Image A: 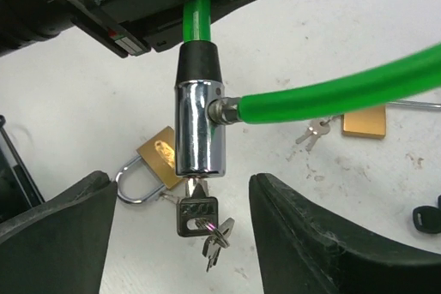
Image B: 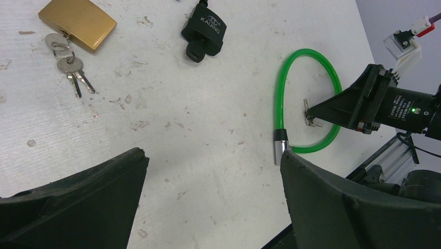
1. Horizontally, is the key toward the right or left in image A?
right
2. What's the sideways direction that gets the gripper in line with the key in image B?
left
